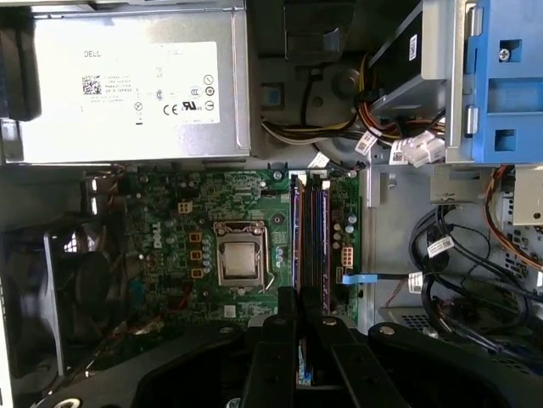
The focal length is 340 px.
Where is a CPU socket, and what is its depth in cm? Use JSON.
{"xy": [242, 240], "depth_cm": 33.0}
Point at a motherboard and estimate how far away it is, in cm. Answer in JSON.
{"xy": [212, 234], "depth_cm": 33.4}
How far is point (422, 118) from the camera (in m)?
0.32
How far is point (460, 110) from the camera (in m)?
0.17
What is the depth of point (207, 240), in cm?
33.1
